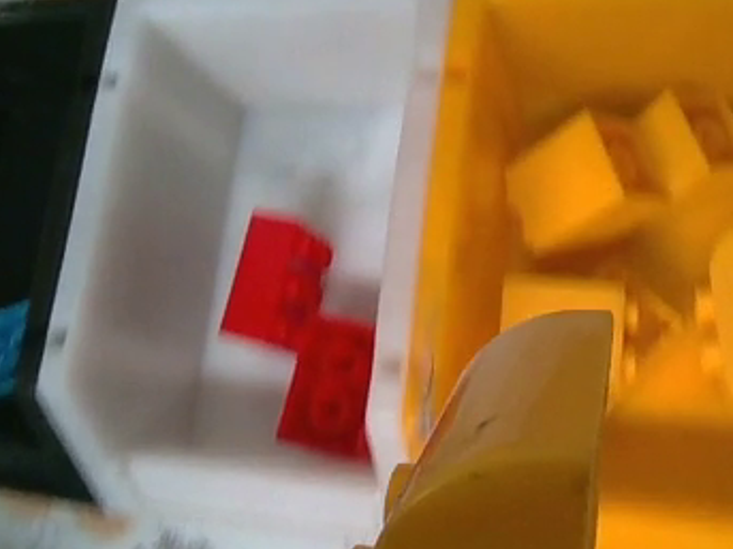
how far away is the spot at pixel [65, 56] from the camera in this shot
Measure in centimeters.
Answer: 33.9 centimeters
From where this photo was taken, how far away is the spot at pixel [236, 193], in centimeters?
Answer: 35.5 centimeters
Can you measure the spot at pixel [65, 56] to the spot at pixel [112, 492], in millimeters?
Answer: 169 millimeters
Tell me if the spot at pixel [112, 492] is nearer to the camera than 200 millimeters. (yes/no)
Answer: No
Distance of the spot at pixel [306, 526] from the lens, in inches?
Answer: 11.0 inches
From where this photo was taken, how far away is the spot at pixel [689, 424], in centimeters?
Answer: 27.3 centimeters
